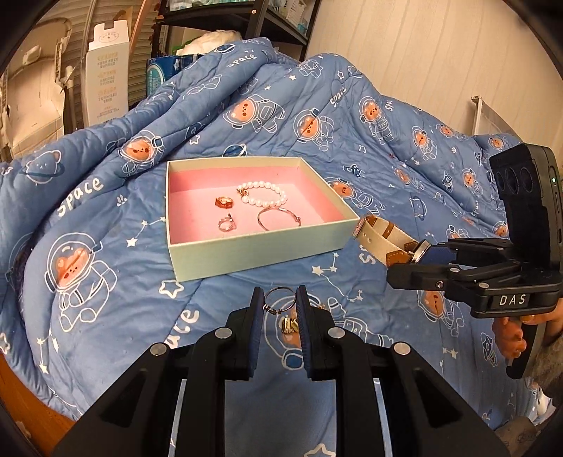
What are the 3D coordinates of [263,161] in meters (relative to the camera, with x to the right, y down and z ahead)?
(-0.025, -0.109, 0.297)

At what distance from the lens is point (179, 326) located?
0.150m

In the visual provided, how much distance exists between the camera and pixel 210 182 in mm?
285

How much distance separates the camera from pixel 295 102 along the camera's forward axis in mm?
372

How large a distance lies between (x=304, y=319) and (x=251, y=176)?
25.5cm

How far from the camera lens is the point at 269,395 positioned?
12.6cm

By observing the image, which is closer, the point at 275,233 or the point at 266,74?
the point at 275,233

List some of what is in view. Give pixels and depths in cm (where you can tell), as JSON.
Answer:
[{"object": "key ring", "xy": [279, 300]}, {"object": "watch", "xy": [387, 243], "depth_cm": 13.9}, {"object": "gold charms", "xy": [290, 325], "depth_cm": 17.6}]

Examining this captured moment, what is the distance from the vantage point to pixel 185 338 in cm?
14.4

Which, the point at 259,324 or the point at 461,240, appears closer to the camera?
the point at 259,324

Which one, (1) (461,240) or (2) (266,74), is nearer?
(1) (461,240)

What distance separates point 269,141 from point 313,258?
0.871ft

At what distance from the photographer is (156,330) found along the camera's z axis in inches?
5.48

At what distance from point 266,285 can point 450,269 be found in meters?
0.158

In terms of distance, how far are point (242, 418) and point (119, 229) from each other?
22.0cm

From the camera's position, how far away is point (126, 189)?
24.0 cm

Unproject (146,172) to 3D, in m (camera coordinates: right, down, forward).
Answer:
(-0.208, -0.099, 0.275)

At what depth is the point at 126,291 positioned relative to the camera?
0.490ft
